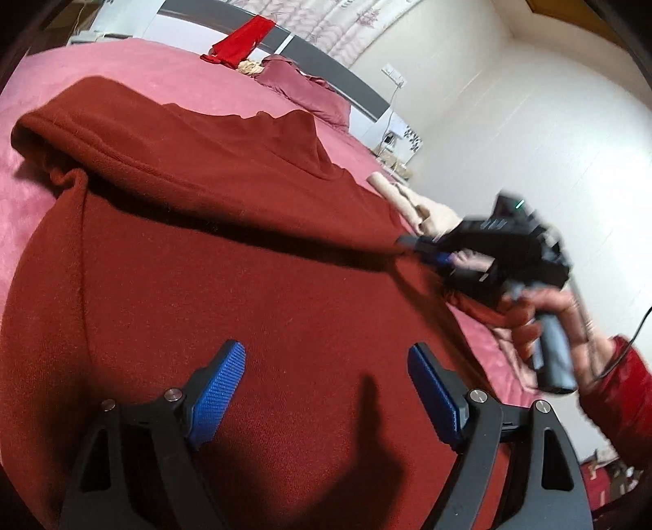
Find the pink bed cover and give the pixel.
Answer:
(122, 61)

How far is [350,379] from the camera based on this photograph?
0.13 meters

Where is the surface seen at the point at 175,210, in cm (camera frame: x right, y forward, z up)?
(-9.1, 13.0, 3.7)

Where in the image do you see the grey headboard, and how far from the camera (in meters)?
(326,65), 1.200 meters

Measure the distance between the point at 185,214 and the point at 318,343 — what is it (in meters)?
0.11

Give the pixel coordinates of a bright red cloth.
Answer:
(241,41)

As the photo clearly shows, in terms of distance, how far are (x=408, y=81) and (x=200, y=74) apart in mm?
1611

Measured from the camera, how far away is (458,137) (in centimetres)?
157.5

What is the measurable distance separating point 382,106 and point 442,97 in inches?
23.08

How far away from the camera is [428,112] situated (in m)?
1.64

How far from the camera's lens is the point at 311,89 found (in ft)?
3.75

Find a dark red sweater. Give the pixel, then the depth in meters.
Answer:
[228,261], 0.140 meters

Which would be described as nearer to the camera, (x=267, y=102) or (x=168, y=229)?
(x=168, y=229)

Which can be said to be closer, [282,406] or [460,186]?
[282,406]

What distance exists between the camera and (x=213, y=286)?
12.3 centimetres

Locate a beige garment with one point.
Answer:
[412, 200]

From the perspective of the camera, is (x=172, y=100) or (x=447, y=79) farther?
(x=447, y=79)

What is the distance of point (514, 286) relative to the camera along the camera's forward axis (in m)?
0.16

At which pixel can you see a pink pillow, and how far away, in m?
(301, 87), 1.107 m

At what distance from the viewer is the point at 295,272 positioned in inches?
6.61

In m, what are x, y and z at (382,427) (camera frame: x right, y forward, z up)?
(0.032, 0.119, -0.088)

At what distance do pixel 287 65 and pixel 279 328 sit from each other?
155.3 centimetres

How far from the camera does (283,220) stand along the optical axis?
166 mm
